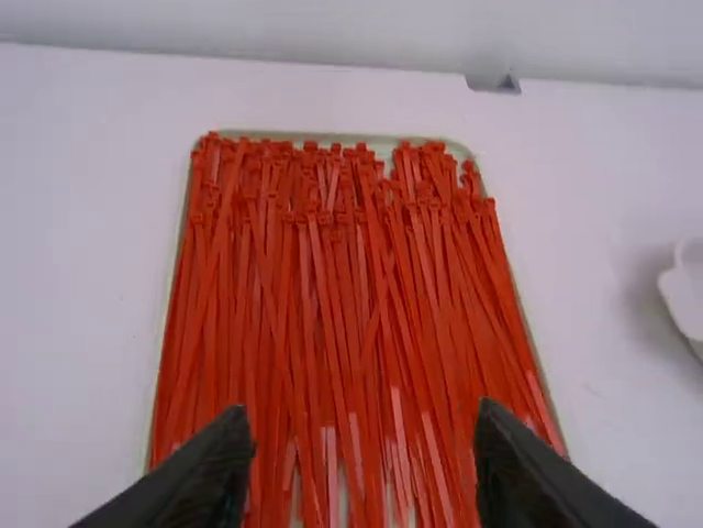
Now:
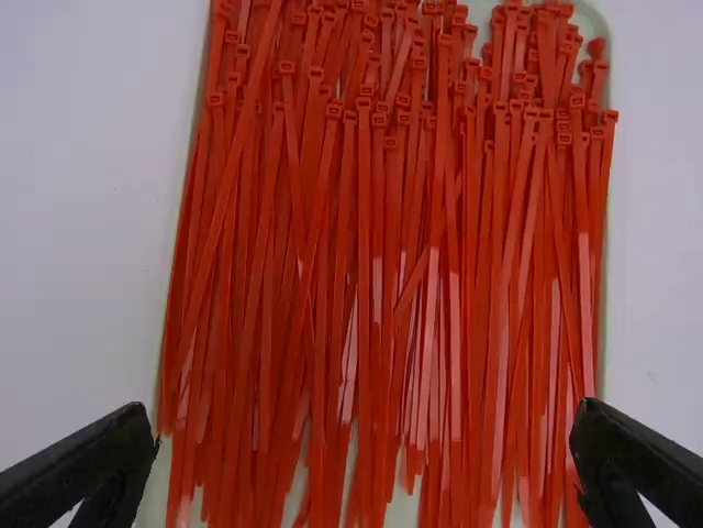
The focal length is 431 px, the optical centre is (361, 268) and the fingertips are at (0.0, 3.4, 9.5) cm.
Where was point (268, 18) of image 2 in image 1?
[233, 166]
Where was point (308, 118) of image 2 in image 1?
[269, 225]
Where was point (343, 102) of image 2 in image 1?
[294, 213]
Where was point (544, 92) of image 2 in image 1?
[440, 193]
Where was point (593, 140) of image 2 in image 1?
[483, 216]
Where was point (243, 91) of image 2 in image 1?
[217, 213]
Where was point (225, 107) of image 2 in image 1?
[204, 224]
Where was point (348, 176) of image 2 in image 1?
[306, 262]
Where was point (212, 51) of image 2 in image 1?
[193, 190]
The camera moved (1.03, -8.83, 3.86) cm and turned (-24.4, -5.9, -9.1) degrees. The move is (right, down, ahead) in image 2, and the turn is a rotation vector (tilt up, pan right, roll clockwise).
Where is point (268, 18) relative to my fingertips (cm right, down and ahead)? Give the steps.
In image 1: (233, 166)
Lens distortion: small
Without the rotation = (233, 166) rotated by (24.4, 5.9, 9.1) degrees = (294, -80)
Parallax in y = -80 − 18 = -98 px
Pixels from centre = -80 − 268 = -348 px
Depth = (focal length × move down − pixels from centre × move ahead) ÷ parallax = (431 × (-8.83) − (-348) × 3.86) ÷ (-98) = (-3805.73 − (-1343.28)) ÷ (-98) = -2462.45 ÷ (-98) = 25.1 cm
Right of the camera ≈ -5.5 cm
Down from the camera ≈ -14.7 cm
Offset = (right, down, depth) − fingertips = (-5.5, -14.7, 25.1) − (0.0, 3.4, 9.5) = (-5.5, -18.1, 15.6) cm
Between the fingers? no
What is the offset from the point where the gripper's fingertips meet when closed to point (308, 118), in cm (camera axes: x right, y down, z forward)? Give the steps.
In image 1: (269, 225)
Lens distortion: small
Without the rotation = (269, 225) rotated by (24.4, 5.9, 9.1) degrees = (330, 8)
Parallax in y = 8 − 118 = -110 px
Pixels from centre = 8 − 268 = -260 px
Depth = (focal length × move down − pixels from centre × move ahead) ÷ parallax = (431 × (-8.83) − (-260) × 3.86) ÷ (-110) = (-3805.73 − (-1003.6)) ÷ (-110) = -2802.13 ÷ (-110) = 25.5 cm
Right of the camera = (x − centre x) × depth ÷ focal length = (308 − 361) × 25.5 ÷ 431 = -3.1 cm
Down from the camera = (y − centre y) × depth ÷ focal length = (118 − 268) × 25.5 ÷ 431 = -8.9 cm
Offset = (right, down, depth) − fingertips = (-3.1, -8.9, 25.5) − (0.0, 3.4, 9.5) = (-3.1, -12.3, 16.0) cm
Between the fingers? no
